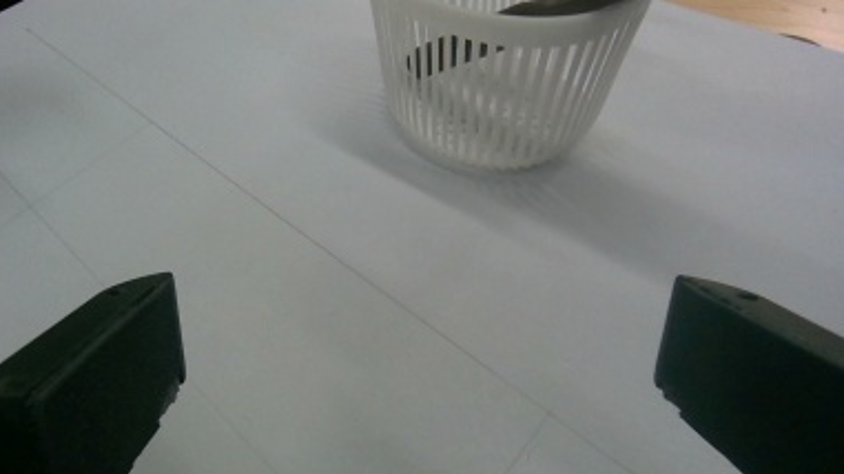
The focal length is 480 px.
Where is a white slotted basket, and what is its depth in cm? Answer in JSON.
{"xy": [499, 78], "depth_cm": 21.7}
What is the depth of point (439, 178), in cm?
27.3
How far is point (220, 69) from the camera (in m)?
0.351
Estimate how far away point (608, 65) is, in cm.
21.9
